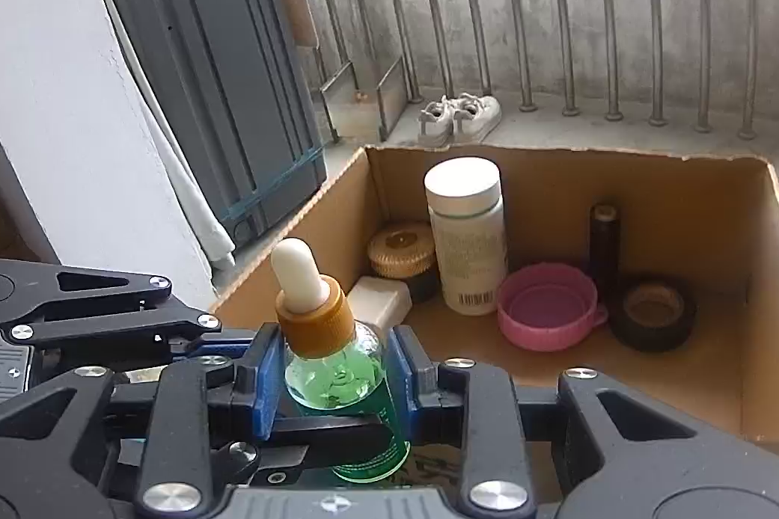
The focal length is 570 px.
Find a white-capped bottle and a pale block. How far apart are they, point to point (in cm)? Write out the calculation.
White-capped bottle: pixel (463, 239), depth ~ 37.3 cm
Pale block: pixel (379, 303), depth ~ 40.6 cm
Difference across the image ~ 7.2 cm
Depth difference = 40.6 - 37.3 = 3.3 cm
Distance = sqrt(difference across the image**2 + depth difference**2) = sqrt(7.2**2 + 3.3**2) = 7.9 cm
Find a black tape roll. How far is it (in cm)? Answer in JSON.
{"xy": [658, 313], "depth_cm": 34.7}
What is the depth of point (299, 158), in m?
1.47
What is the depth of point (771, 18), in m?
1.11
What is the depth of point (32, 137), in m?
0.84
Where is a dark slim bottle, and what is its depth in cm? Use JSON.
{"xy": [604, 246], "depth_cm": 35.2}
